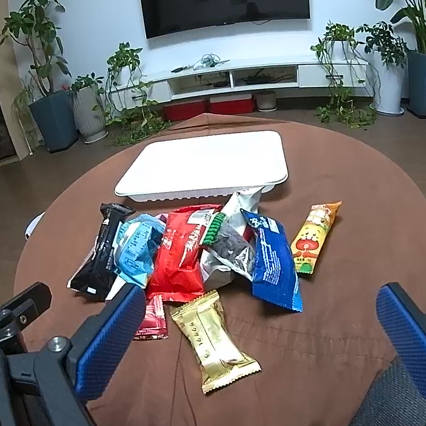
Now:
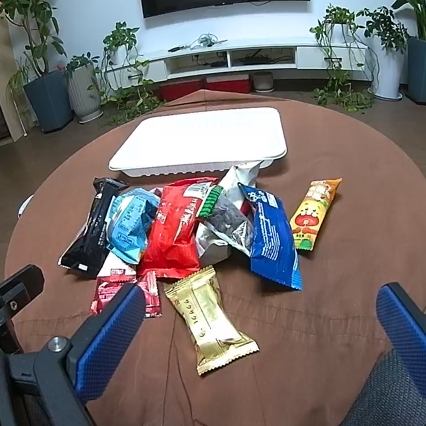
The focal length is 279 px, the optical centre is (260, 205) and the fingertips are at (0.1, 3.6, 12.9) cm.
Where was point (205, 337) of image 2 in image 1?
[210, 358]
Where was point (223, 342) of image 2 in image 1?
[226, 363]
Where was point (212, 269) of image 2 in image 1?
[216, 293]
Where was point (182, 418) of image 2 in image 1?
out of view
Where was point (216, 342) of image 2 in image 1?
[220, 363]
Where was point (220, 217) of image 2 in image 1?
[223, 243]
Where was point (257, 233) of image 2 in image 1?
[258, 258]
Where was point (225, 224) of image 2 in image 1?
[228, 250]
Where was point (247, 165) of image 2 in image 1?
[249, 191]
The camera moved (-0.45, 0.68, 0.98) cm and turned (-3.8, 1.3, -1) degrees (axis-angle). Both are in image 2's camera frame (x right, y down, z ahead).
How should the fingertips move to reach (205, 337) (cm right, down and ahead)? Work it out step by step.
In image 1: (210, 358)
Lens distortion: too large to triangulate
Depth by eye ≈ 17.8 cm
Right of the camera ≈ -3.8 cm
Down from the camera ≈ 9.3 cm
Offset = (right, down, depth) − fingertips = (-3.8, 9.3, 17.8) − (0.1, 3.6, 12.9) = (-3.9, 5.7, 4.9) cm
If I closed now, would that point be between the fingertips? no
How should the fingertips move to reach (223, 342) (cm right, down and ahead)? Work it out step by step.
In image 1: (226, 363)
Lens distortion: too large to triangulate
Depth by eye ≈ 17.7 cm
Right of the camera ≈ -2.6 cm
Down from the camera ≈ 9.5 cm
Offset = (right, down, depth) − fingertips = (-2.6, 9.5, 17.7) − (0.1, 3.6, 12.9) = (-2.7, 5.9, 4.8) cm
If I closed now, would that point be between the fingertips? no
